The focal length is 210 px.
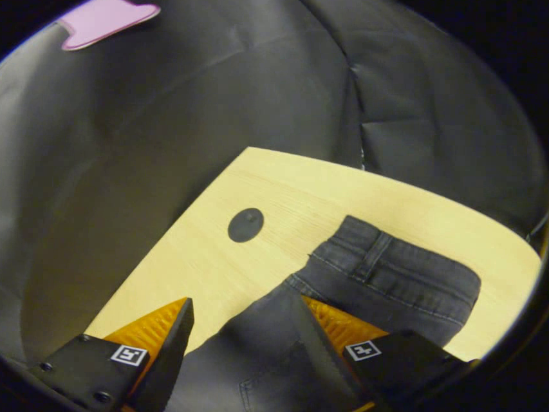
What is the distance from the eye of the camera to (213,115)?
337mm

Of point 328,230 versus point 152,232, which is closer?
point 328,230

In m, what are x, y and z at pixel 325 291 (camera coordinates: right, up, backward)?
(0.045, -0.078, -0.154)

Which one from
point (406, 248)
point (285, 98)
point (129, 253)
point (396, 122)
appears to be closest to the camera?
point (406, 248)

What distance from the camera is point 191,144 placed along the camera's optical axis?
1.092 feet

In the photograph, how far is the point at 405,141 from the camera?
588 millimetres

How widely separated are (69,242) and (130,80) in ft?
1.016

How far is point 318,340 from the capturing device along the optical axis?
0.085 m

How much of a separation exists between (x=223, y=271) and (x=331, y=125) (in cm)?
44.7

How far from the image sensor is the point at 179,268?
11.31 inches

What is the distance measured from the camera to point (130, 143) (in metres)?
0.244

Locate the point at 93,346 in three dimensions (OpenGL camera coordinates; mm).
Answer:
(-73, -68, -41)

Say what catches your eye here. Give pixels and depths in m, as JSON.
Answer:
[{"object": "waist", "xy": [393, 280], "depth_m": 0.136}]

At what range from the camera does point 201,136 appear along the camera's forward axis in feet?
1.121

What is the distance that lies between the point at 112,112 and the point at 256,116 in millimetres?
281

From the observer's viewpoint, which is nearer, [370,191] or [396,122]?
[370,191]

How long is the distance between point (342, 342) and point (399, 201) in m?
0.182

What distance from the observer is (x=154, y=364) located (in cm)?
4.9
